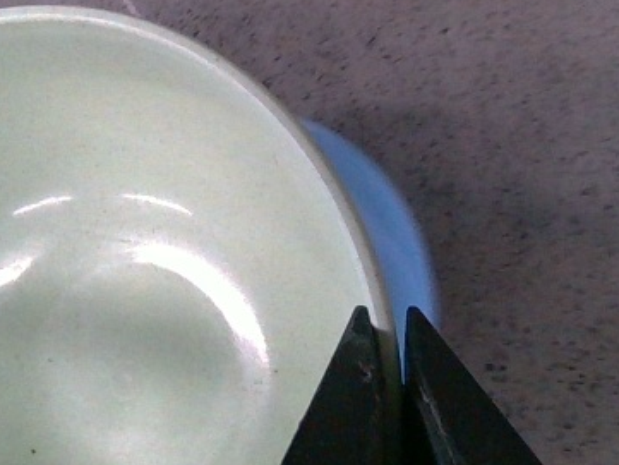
The spot at pixel (110, 282) lies at roughly 16.3 centimetres from the camera.
The distance separating the spot at pixel (134, 112) and the spot at pixel (110, 282) is roughly 4.4 centimetres.
From the look of it, the spot at pixel (174, 172) is 14.9 centimetres from the camera.
Seen from the camera, of the spot at pixel (134, 112) and the spot at pixel (513, 64) the further one is the spot at pixel (513, 64).
The estimated depth of the spot at pixel (582, 11) from the camera is 24.2 centimetres.
The estimated depth of the spot at pixel (472, 287) from the camera is 22.4 centimetres.
